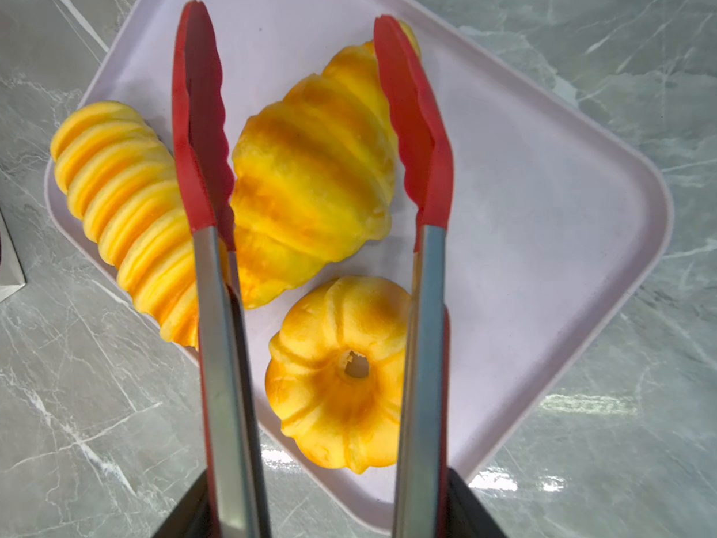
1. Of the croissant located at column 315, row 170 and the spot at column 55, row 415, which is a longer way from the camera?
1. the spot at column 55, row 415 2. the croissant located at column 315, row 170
1
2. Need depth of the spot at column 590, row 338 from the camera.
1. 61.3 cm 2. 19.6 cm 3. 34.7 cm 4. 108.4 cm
2
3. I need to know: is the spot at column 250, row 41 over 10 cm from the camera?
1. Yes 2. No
1
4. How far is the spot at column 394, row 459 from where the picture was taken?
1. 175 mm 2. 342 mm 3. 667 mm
1
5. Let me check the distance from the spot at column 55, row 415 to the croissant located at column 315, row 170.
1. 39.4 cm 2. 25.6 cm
2
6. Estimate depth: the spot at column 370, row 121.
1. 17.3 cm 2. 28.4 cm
1
